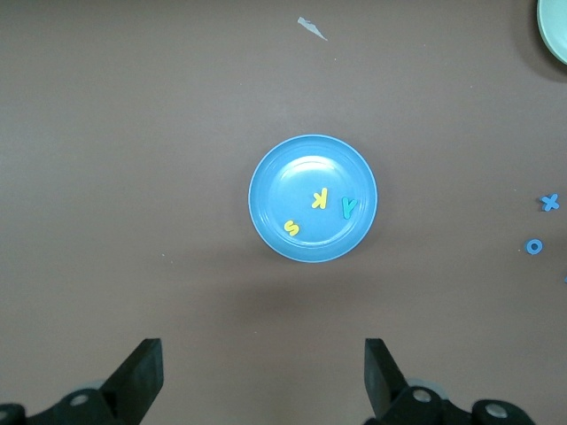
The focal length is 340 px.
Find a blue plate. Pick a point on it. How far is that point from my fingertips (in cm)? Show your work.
Where the fingertips would meet: pixel (264, 346), depth ≈ 16.4 cm
Blue plate: pixel (314, 194), depth ≈ 54.3 cm
Ahead = object depth - fingertip depth = 54.3 - 16.4 = 37.9 cm
Right of the fingertips ≈ 5.4 cm
Down from the fingertips ≈ -9.7 cm
Distance = √(ahead² + right² + down²) = √(37.9² + 5.4² + (-9.7)²) = 39.5 cm
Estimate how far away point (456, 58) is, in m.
0.521
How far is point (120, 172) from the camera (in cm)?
55.1
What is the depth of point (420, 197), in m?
0.548
